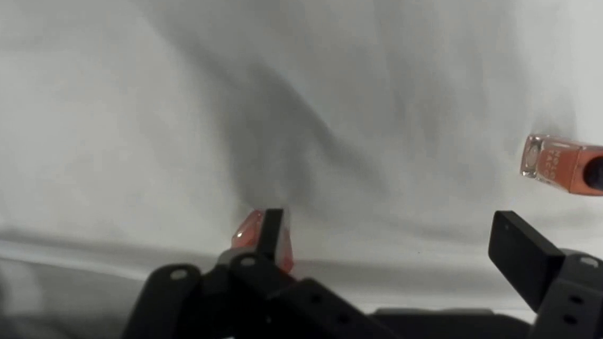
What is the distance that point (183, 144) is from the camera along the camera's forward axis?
223 millimetres

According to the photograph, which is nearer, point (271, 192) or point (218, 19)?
point (218, 19)

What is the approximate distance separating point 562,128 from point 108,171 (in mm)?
274

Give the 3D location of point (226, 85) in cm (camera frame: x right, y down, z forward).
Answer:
(-4.2, -4.6, 21.7)

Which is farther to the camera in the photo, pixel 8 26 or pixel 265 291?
pixel 8 26

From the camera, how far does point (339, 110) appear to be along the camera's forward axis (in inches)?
8.83

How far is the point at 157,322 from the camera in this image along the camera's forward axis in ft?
0.296

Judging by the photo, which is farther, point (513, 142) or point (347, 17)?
point (513, 142)

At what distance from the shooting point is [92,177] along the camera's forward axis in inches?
8.81

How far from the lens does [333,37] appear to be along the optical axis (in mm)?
215

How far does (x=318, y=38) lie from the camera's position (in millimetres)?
214

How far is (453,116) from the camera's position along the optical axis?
23.0cm

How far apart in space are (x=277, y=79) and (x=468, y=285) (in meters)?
0.185

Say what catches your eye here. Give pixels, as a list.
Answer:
- boxy orange glass bottle (570, 165)

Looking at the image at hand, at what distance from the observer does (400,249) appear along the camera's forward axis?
0.815 ft

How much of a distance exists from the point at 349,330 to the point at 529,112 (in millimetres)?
212

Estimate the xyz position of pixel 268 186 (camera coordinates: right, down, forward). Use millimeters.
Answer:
(-19, 10, 232)

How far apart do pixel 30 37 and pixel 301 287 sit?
20.1 centimetres
